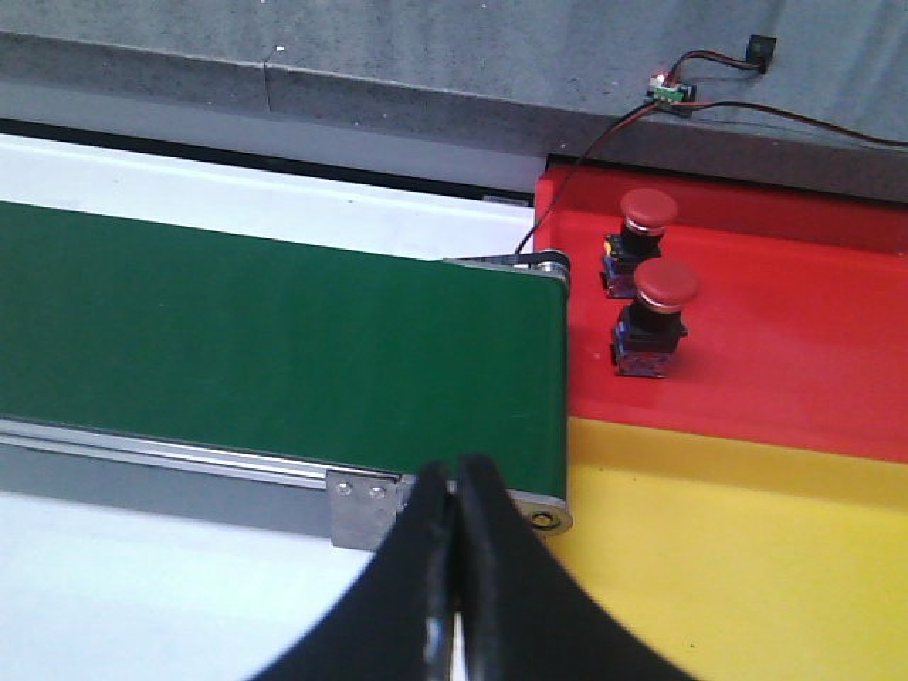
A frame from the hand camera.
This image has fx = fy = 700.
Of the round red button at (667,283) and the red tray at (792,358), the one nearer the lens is the round red button.
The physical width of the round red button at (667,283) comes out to 0.03 m.
